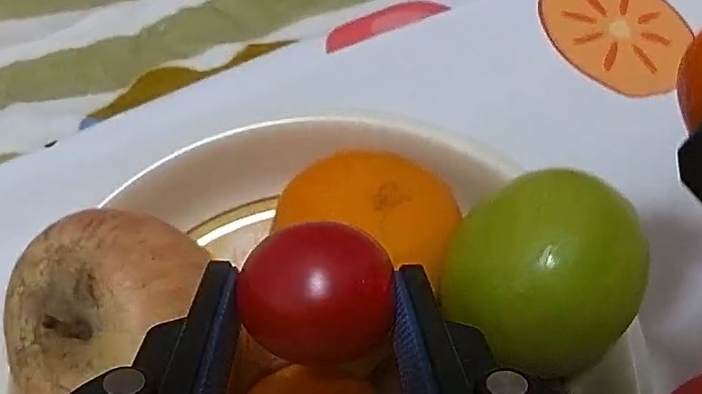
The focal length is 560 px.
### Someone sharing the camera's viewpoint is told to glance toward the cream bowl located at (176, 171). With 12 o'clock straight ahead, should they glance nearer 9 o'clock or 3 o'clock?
9 o'clock

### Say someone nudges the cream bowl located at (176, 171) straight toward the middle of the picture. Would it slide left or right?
right

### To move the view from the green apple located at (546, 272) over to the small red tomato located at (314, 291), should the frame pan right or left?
left

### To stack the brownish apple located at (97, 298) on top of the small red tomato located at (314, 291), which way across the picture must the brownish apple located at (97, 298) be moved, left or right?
right

